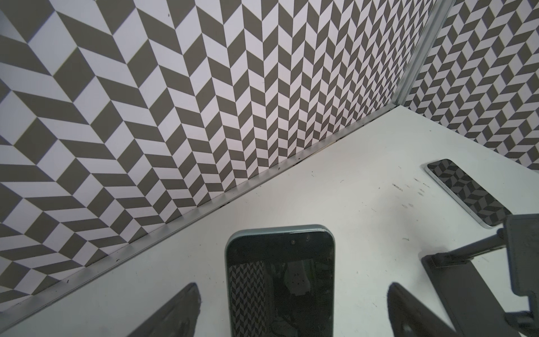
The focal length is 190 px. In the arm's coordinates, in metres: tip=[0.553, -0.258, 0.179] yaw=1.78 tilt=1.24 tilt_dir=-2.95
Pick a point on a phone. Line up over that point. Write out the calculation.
Phone: at (280, 280)
Where the gripper would land: (278, 334)
Gap right in the picture: about -0.001 m
Gap up in the picture: about 0.015 m
Picture right, in the arm's axes = (cos(yaw), sin(yaw)) = (cos(1.78), sin(1.78)) = (-0.208, 0.978)
Picture up, in the arm's axes = (-sin(yaw), cos(yaw)) = (-0.978, -0.208)
Move = gap right * picture right + gap up * picture up = -0.001 * (-0.208, 0.978) + 0.015 * (-0.978, -0.208) = (-0.014, -0.004) m
Target = tip + move = (0.553, -0.258) + (-0.014, -0.004) = (0.539, -0.262) m
Length of the move = sqrt((-0.014)^2 + (-0.004)^2) = 0.015 m
Lined up already (within 0.02 m)? 0.015 < 0.02, so yes
